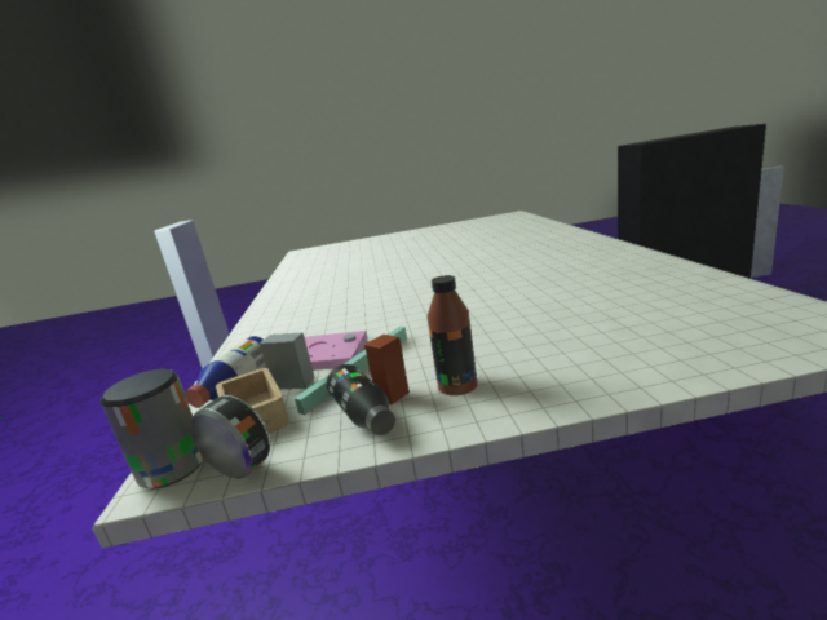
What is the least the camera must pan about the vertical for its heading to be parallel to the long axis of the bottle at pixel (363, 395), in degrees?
About 26 deg.
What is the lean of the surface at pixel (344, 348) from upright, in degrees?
About 88 deg.
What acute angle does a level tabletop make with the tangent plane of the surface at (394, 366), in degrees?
About 90 deg.
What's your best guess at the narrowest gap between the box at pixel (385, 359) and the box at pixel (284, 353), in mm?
About 121mm.
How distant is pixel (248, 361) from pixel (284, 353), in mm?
About 82mm.
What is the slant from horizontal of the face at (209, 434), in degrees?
About 90 deg.
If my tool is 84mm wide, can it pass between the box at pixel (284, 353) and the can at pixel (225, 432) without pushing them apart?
Yes.
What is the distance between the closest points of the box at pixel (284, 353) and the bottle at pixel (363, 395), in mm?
About 70mm.
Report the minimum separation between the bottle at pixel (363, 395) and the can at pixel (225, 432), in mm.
About 88mm.
